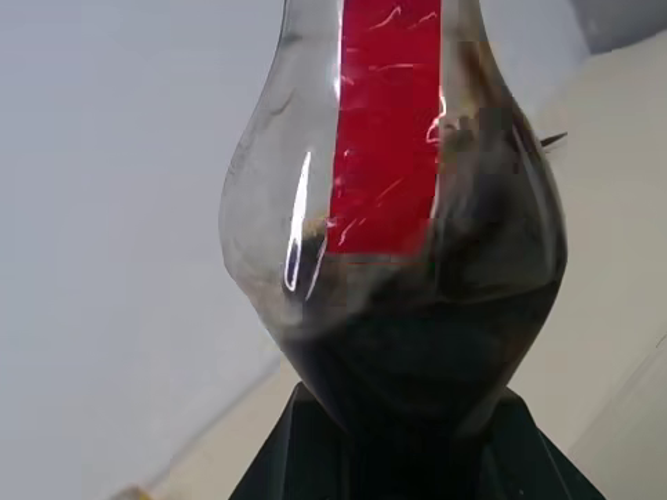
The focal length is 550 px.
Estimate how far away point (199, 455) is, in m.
0.49
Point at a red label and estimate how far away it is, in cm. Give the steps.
Location: (391, 35)
Endpoints: (339, 122), (437, 129)
Size in pixels = √((437 - 339)² + (129 - 122)²) = 98 px
Physical size ≈ 1.0 cm
Distance from the camera = focal length × physical size / size in pixels = 550 × 1.0 / 98 = 5.6 cm
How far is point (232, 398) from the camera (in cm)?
53.0
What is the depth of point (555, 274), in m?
0.06
